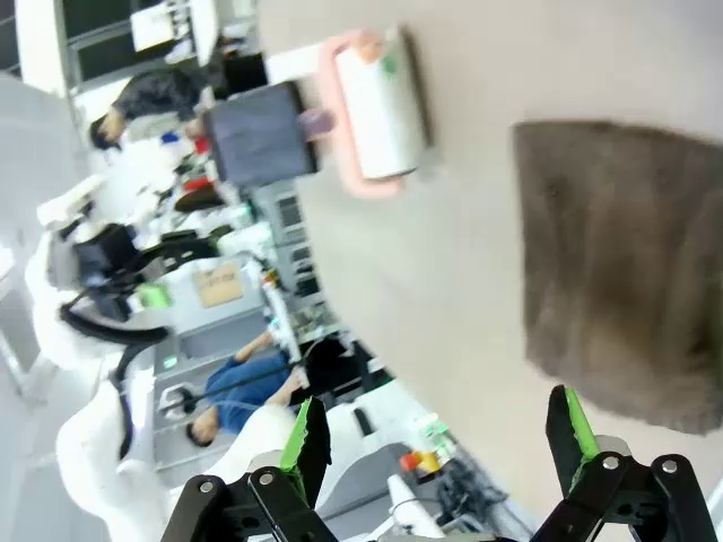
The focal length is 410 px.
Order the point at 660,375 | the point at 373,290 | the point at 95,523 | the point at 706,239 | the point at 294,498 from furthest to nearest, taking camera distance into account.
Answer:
the point at 95,523 → the point at 373,290 → the point at 660,375 → the point at 706,239 → the point at 294,498

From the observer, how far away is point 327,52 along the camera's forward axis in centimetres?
27.9

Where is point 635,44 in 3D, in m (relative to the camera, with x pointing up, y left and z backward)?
(0.107, -0.125, -0.131)

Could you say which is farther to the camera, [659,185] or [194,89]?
[194,89]

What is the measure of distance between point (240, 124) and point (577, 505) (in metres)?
0.334

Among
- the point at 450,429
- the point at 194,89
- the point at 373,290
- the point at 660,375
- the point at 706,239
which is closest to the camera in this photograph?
the point at 706,239

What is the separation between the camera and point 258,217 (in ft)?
7.170

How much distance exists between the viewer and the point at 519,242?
26.2 centimetres

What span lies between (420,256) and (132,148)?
5.536m

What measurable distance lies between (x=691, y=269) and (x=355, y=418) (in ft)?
2.127

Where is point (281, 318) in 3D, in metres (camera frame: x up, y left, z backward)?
(-0.200, 0.414, -2.288)

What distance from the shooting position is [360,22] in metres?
0.335

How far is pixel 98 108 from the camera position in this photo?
4420 mm

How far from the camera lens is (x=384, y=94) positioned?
28.5 centimetres

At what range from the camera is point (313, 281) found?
217.8 centimetres

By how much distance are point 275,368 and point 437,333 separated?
2037 mm

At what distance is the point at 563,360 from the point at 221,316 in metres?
5.845

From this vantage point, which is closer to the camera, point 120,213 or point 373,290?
point 373,290

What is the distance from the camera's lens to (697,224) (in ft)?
0.423

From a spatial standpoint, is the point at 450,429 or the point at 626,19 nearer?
the point at 626,19

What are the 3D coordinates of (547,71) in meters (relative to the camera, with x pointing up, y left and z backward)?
(0.115, -0.104, -0.186)

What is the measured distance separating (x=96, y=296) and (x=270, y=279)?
187.4cm

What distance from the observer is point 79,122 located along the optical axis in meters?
4.303
